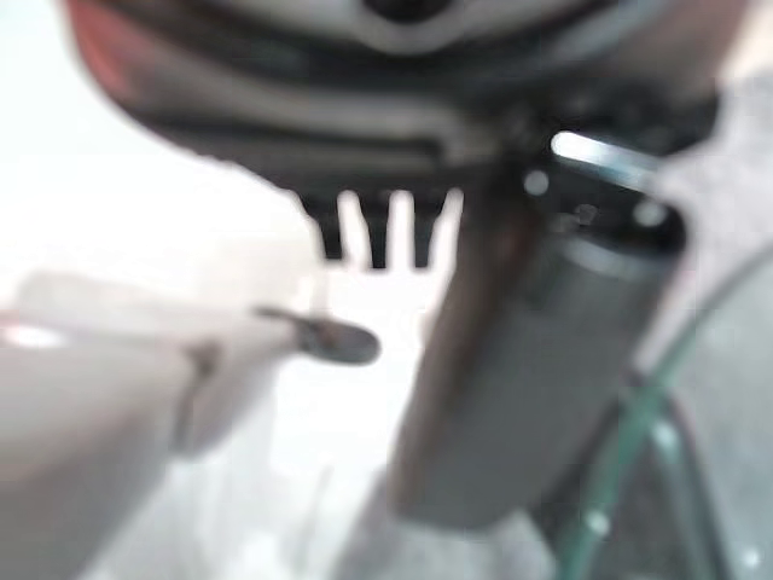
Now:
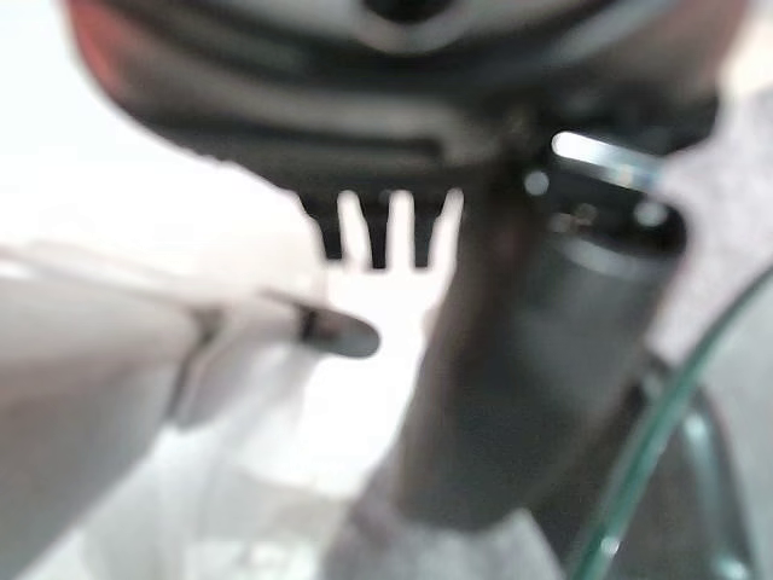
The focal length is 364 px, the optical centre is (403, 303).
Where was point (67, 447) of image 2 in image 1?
[83, 501]
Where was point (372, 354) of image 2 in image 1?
[372, 359]
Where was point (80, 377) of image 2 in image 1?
[90, 441]
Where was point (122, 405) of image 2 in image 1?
[126, 458]
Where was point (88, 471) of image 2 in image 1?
[102, 517]
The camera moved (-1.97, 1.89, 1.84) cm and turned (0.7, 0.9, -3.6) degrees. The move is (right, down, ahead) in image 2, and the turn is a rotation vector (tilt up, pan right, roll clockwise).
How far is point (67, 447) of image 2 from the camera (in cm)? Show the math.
Match in image 1: (83, 501)
Lens distortion: small
Corrected for the turn = (83, 501) rotated by (-0.7, -0.9, 3.6) degrees = (58, 489)
Parallax in y = 489 - 447 = 42 px
Pixels from centre = 489 - 303 = 186 px
Depth = (focal length * move down - pixels from centre * move ahead) / parallax = (364 * 1.89 - 186 * 1.84) / 42 = (687.96 - 342.24) / 42 = 345.72 / 42 = 8.2 cm
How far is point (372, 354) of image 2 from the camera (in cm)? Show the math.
Match in image 1: (372, 359)
Lens distortion: small
Corrected for the turn = (372, 359) rotated by (-0.7, -0.9, 3.6) degrees = (363, 361)
Parallax in x = 363 - 372 = -9 px, too small to triangulate
Depth ≈ 53.6 cm
